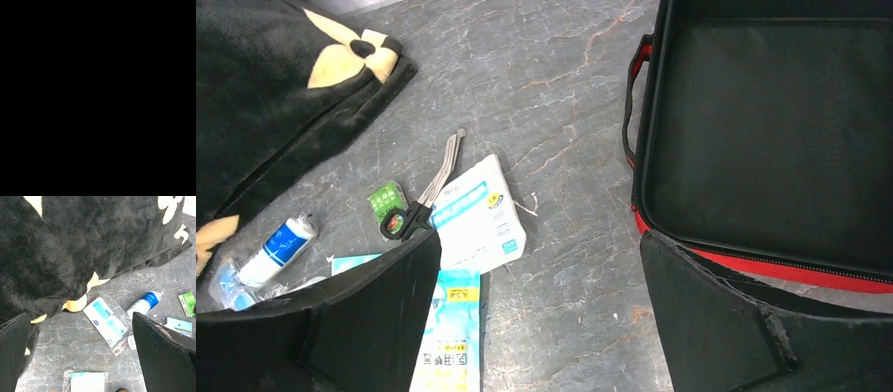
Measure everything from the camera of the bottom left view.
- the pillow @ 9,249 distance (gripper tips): 119 mm
